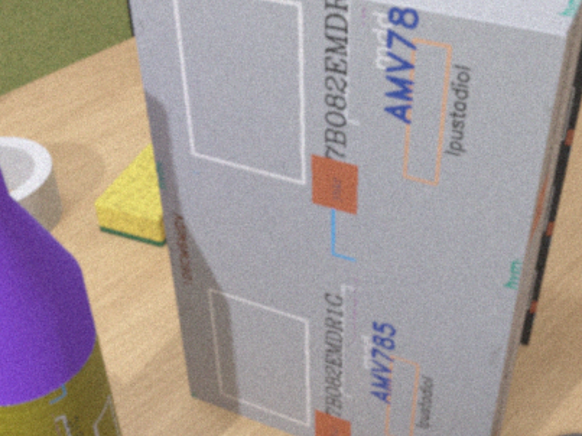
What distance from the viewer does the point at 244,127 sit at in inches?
16.64

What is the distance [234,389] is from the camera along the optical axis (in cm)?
56.3

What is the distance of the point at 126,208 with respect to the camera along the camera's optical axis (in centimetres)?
70.1

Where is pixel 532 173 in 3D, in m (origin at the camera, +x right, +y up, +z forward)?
(0.102, 0.019, 0.367)

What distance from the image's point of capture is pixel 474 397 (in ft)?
1.532

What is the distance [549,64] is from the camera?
1.094 feet

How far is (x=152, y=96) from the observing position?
0.437 meters

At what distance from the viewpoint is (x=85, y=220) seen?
0.741 meters

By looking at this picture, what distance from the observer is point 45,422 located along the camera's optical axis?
417mm

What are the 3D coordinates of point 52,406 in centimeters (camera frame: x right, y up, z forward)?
(-11.3, -8.9, 41.3)

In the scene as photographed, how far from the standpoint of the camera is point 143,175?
73.5cm
